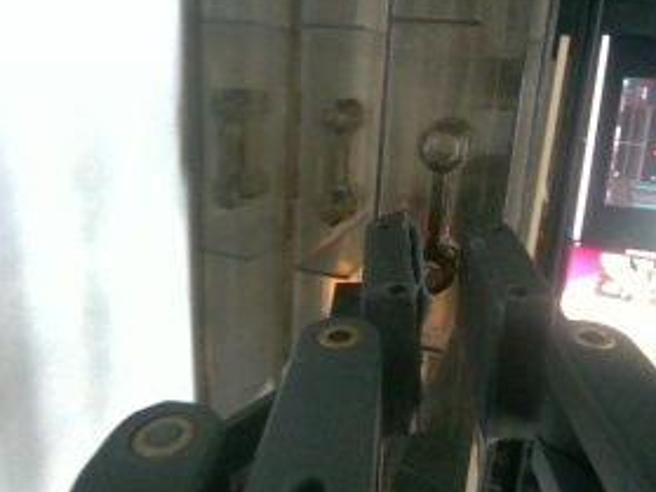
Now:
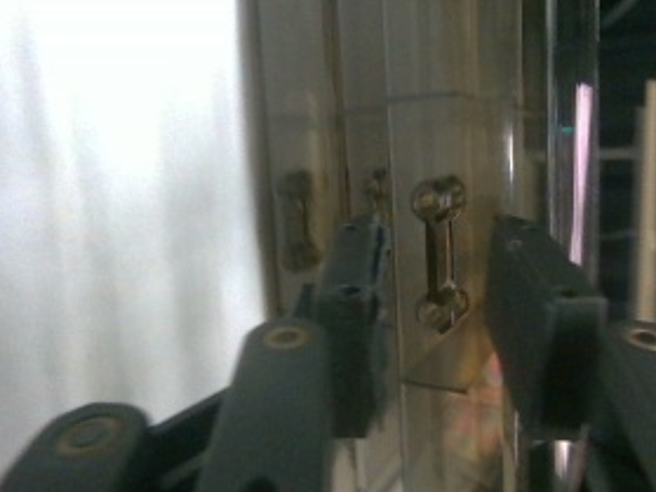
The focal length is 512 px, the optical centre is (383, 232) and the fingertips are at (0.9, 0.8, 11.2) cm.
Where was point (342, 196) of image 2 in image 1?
[289, 122]
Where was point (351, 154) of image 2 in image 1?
[306, 75]
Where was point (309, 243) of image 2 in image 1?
[247, 177]
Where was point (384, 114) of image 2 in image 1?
[363, 35]
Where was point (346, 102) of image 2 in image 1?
[306, 10]
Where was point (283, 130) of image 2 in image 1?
[221, 36]
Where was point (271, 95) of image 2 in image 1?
out of view
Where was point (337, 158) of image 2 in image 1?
[286, 77]
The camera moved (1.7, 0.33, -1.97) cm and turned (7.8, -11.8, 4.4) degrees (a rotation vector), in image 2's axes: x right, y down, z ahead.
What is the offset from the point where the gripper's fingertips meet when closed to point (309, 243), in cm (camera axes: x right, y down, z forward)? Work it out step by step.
Match in image 1: (247, 177)
Lens distortion: small
Corrected for the turn = (247, 177) rotated by (-7.8, 11.8, -4.4) degrees = (355, 254)
Parallax in x = 355 − 309 = 46 px
Pixels from centre = 355 − 383 = -28 px
Depth = (focal length × move right − pixels from centre × move ahead) / parallax = (512 × 1.7 − (-28) × (-1.97)) / 46 = (870.4 − 55.16) / 46 = 815.24 / 46 = 17.7 cm
Right of the camera = (x − centre x) × depth / focal length = (309 − 383) × 17.7 / 512 = -2.6 cm
Down from the camera = (y − centre y) × depth / focal length = (243 − 232) × 17.7 / 512 = 0.4 cm
From the fingertips = (right, down, depth) − fingertips = (-2.6, 0.4, 17.7) − (0.9, 0.8, 11.2) = (-3.5, -0.4, 6.5) cm
If I closed now, would that point be between the fingertips? no
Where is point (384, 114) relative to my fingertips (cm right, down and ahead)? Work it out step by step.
Match in image 1: (363, 35)
Lens distortion: small
Corrected for the turn = (363, 35) rotated by (-7.8, 11.8, -4.4) degrees = (456, 108)
Parallax in x = 456 − 384 = 72 px
Pixels from centre = 456 − 383 = 73 px
Depth = (focal length × move right − pixels from centre × move ahead) / parallax = (512 × 1.7 − 73 × (-1.97)) / 72 = (870.4 − (-143.81)) / 72 = 1014.21 / 72 = 14.1 cm
Right of the camera = (x − centre x) × depth / focal length = (384 − 383) × 14.1 / 512 = 0.0 cm
Down from the camera = (y − centre y) × depth / focal length = (114 − 232) × 14.1 / 512 = -3.2 cm
From the fingertips = (right, down, depth) − fingertips = (0.0, -3.2, 14.1) − (0.9, 0.8, 11.2) = (-0.9, -4.0, 2.9) cm
If I closed now, would that point be between the fingertips? no
